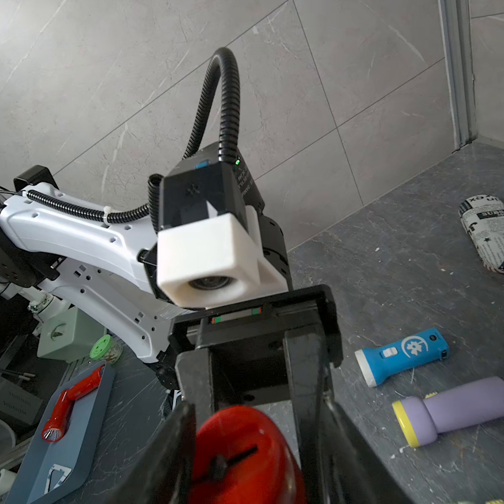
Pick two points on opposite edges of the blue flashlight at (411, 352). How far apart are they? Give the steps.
True span ≈ 11.5 cm
Edges: (361, 370), (446, 341)
Apparent span = √((446 − 361)² + (370 − 341)²) = 90 px
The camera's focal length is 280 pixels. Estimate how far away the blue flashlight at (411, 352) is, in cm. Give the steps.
Distance from the camera = focal length × true span ÷ apparent span = 280 × 11.5 ÷ 90 = 35.8 cm
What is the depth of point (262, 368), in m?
0.166
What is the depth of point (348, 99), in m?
0.640
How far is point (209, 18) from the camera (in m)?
0.531
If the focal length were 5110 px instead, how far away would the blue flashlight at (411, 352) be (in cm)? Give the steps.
Distance from the camera = focal length × true span ÷ apparent span = 5110 × 11.5 ÷ 90 = 652.9 cm
